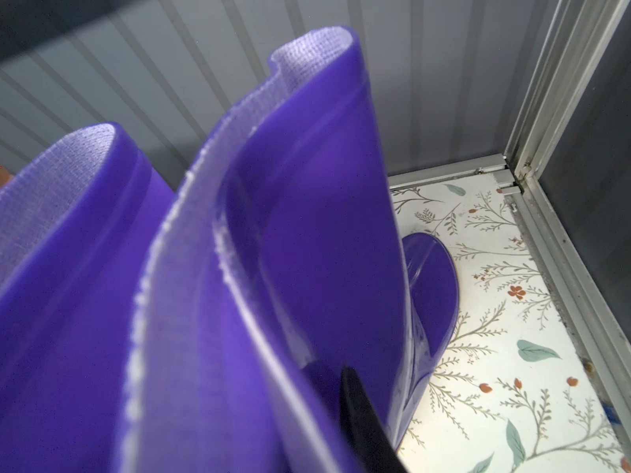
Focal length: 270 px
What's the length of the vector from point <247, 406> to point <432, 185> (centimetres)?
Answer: 36.5
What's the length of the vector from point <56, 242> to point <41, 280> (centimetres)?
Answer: 1.1
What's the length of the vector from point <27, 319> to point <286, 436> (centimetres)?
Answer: 8.2
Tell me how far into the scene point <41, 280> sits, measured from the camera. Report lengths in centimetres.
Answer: 8.2
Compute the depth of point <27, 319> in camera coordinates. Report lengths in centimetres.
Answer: 8.0
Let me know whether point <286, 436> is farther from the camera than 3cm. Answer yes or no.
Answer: Yes
